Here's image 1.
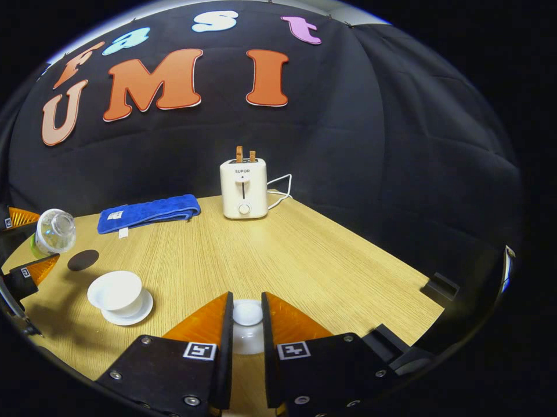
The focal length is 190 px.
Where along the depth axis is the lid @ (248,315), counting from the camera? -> Its depth is about 11.3 centimetres.
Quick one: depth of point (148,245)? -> It's 35.3 centimetres away.
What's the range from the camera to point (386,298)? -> The depth is 22.4 centimetres.
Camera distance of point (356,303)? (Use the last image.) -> It's 22.4 centimetres away.
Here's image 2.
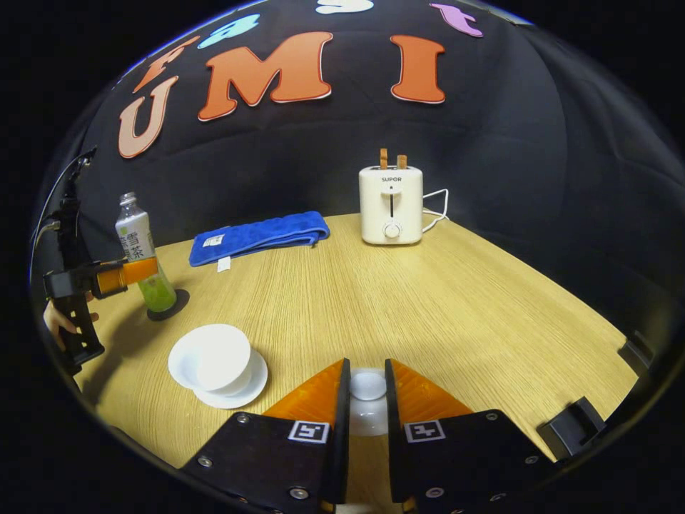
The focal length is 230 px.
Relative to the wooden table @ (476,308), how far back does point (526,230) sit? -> By about 33.2 centimetres.
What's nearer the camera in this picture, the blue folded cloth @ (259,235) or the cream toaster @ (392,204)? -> The closer one is the cream toaster.
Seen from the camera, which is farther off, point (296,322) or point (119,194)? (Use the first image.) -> That would be point (119,194).
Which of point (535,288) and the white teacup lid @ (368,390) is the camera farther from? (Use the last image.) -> Point (535,288) is further.
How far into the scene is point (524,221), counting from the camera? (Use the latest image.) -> 58.5 centimetres, roughly.
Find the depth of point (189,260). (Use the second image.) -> Around 47.9 centimetres.
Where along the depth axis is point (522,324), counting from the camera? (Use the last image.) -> Point (522,324) sits about 20.7 centimetres away.
